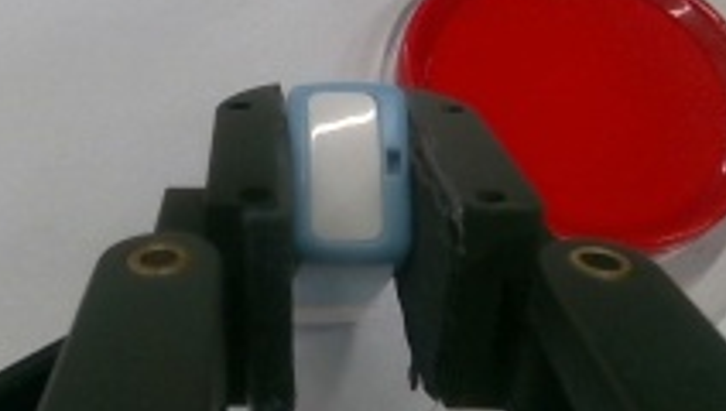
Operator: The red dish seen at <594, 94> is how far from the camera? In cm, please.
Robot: 15.8 centimeters.
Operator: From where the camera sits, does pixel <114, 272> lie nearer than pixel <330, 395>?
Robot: Yes.
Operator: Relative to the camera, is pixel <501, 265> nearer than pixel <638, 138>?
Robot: Yes.
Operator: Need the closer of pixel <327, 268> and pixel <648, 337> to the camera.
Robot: Pixel <648, 337>.
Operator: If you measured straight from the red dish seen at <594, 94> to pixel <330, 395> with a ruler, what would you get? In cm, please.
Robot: 8.1 centimeters.
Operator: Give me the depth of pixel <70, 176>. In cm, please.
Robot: 14.9 centimeters.
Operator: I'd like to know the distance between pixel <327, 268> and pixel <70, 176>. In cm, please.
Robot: 7.2 centimeters.
